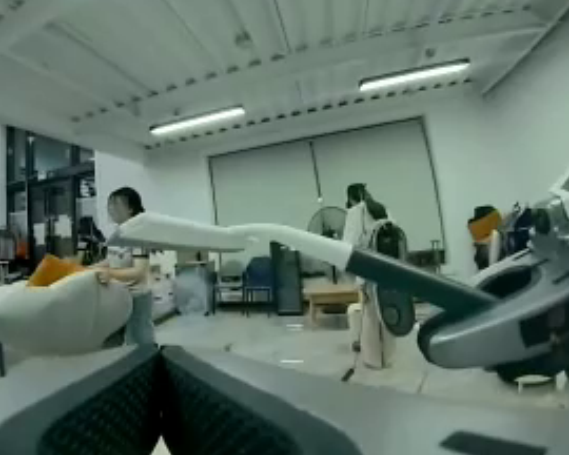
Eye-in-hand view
| point [163, 308] depth from viewpoint (m) | 4.5 |
| further back: point [376, 116] or point [399, 9] | point [376, 116] |
| farther of point [272, 277] and point [222, 30] | point [272, 277] |
| depth at point [380, 95] (m) | 4.8 |
